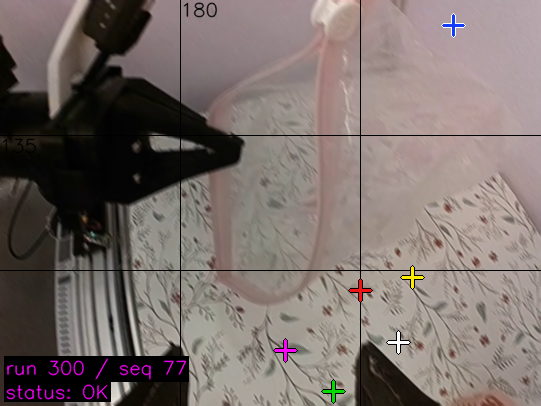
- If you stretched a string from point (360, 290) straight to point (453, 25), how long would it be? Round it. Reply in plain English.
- The distance is about 0.56 m.
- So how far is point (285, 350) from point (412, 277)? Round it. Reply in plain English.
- It's about 0.21 m.
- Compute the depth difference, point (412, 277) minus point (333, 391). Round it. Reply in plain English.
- The gap is 0.07 m.
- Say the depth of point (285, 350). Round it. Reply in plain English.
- That's 0.37 m.
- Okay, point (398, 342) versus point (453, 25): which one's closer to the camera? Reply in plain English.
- Pretty sure it's point (398, 342).
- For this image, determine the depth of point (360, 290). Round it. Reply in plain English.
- Point (360, 290) sits about 0.40 m away.
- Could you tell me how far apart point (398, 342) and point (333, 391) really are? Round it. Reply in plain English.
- Just about 0.11 m.
